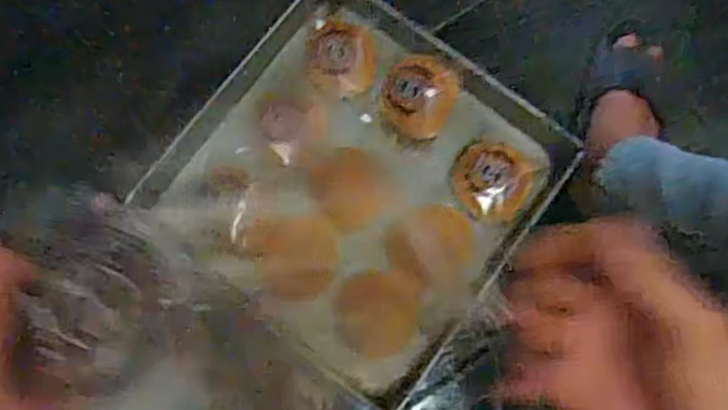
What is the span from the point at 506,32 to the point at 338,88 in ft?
0.780

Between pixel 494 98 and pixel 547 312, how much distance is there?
58.1cm

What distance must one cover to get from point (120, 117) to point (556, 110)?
0.576 m

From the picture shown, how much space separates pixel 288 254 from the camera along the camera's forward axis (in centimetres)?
84.6

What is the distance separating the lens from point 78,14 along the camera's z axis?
791 millimetres

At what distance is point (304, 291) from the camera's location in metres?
0.843

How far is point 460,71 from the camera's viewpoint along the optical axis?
879mm

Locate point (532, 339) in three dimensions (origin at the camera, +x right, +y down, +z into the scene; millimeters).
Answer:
(88, 70, 346)

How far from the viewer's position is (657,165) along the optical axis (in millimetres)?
674

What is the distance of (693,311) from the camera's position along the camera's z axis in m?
0.291

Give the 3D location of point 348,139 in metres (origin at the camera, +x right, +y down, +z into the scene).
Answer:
(-0.022, -0.088, 0.879)

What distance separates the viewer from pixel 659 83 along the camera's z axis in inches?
32.51

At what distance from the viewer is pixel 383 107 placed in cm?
88.2

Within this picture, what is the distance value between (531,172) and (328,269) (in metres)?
0.301

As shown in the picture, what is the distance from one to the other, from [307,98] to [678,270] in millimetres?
648

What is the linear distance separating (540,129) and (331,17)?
319 millimetres

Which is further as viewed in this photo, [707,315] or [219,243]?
[219,243]

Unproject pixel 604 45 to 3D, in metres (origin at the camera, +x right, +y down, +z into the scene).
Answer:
(0.315, -0.209, 0.855)

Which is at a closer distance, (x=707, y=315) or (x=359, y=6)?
(x=707, y=315)

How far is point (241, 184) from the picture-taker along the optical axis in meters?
0.849
